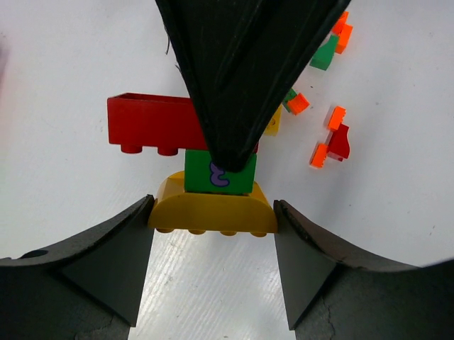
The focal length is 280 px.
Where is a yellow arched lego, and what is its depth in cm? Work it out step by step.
Pixel: (196, 212)
Opposite edges: (155, 200), (270, 206)
Apparent size = sqrt((270 - 155)^2 + (206 - 200)^2) = 115 px
Real size: about 5.4 cm
Distance from the camera = focal length * real size / apparent size = 280 * 5.4 / 115 = 13.1 cm
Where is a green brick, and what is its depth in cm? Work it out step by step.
Pixel: (203, 177)
Opposite edges: (184, 170), (254, 175)
Apparent size = sqrt((254 - 184)^2 + (175 - 170)^2) = 70 px
Real size: about 3.2 cm
Distance from the camera = focal length * real size / apparent size = 280 * 3.2 / 70 = 12.8 cm
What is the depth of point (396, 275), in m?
0.043
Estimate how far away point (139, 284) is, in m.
0.121
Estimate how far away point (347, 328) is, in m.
0.065
